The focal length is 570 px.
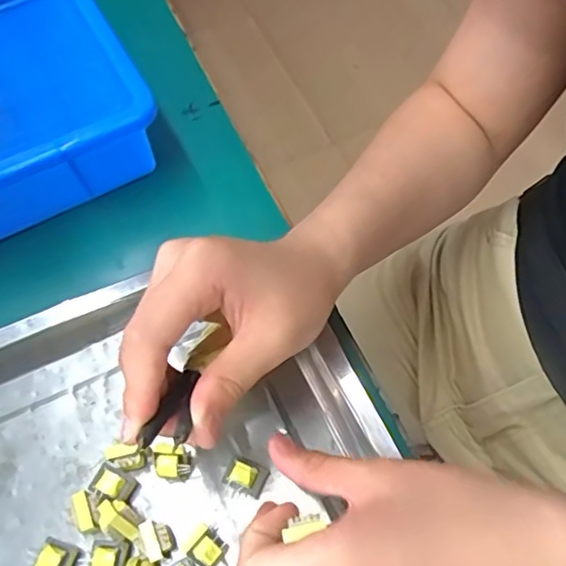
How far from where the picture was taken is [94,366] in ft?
1.112

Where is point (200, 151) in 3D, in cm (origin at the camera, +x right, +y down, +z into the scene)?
(-5.8, -9.3, 41.8)

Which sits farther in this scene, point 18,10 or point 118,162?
point 18,10

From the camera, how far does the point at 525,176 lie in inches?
19.74

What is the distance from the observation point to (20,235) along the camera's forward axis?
0.384m

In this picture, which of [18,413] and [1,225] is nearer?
[18,413]

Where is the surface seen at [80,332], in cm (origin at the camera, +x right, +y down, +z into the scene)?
(-11.8, 2.9, 33.8)

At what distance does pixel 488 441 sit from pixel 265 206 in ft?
0.795

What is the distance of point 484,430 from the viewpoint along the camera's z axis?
1.361ft

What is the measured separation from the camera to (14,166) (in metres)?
0.332

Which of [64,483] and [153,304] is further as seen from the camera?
[64,483]

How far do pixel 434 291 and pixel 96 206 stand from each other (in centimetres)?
27.7

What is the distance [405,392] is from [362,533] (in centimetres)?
28.0

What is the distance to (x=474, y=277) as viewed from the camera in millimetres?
458

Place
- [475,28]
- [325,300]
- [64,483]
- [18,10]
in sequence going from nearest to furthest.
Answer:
[325,300] < [64,483] < [475,28] < [18,10]

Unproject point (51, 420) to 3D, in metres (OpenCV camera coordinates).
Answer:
(-0.131, 0.078, 0.324)

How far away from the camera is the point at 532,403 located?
37.4 cm

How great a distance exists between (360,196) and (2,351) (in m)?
0.220

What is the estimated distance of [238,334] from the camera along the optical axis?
0.825 feet

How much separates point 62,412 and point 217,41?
5.280ft

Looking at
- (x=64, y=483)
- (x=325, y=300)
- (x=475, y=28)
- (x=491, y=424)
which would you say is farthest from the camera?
(x=491, y=424)

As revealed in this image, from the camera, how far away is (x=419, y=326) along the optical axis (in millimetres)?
480

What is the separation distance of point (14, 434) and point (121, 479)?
74 millimetres
